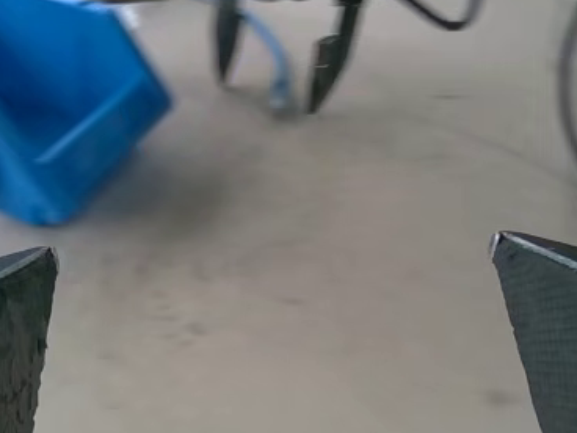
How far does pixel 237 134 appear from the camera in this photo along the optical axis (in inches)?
14.38

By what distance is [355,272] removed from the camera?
29.8 cm

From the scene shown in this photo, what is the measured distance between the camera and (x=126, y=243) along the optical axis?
291 millimetres

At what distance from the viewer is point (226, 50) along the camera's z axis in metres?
0.390

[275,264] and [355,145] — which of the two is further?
[355,145]

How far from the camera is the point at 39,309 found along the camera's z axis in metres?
0.088

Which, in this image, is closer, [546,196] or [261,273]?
[261,273]

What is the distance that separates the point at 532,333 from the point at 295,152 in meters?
0.273

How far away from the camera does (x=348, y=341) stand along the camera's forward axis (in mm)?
268

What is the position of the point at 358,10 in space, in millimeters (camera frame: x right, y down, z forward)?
(40, -119, 369)

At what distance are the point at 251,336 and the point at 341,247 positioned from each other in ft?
0.236

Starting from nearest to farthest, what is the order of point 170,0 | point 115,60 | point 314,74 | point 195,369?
1. point 195,369
2. point 115,60
3. point 314,74
4. point 170,0

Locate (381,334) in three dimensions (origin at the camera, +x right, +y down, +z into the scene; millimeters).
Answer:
(40, 51, 273)

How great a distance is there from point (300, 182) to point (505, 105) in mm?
171

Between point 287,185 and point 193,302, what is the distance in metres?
0.096

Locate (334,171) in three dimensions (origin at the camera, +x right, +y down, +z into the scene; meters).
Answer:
(0.025, -0.025, 0.353)

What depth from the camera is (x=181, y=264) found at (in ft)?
0.939

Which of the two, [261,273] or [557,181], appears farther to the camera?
[557,181]

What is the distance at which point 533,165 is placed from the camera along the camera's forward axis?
15.09 inches

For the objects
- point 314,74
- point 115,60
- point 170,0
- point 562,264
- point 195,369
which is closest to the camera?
point 562,264

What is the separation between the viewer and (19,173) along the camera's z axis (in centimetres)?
24.9

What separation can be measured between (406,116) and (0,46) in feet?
0.806

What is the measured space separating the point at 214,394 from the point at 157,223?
99mm
